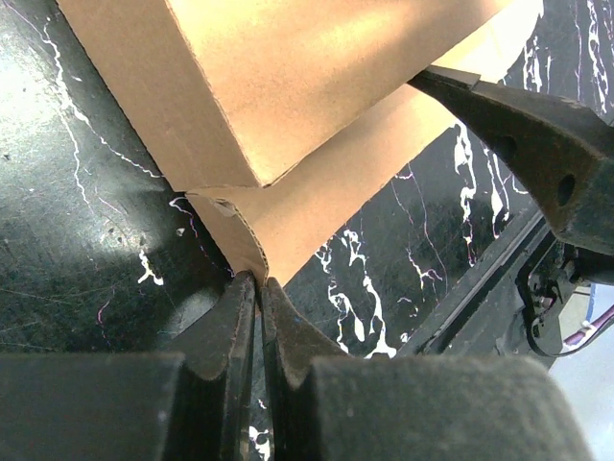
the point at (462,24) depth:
0.169 meters
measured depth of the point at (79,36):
0.130 meters
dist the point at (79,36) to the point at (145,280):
0.088 meters
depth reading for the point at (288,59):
0.113 meters
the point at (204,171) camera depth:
0.126 meters
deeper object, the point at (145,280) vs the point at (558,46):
the point at (558,46)
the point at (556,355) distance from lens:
0.412 meters
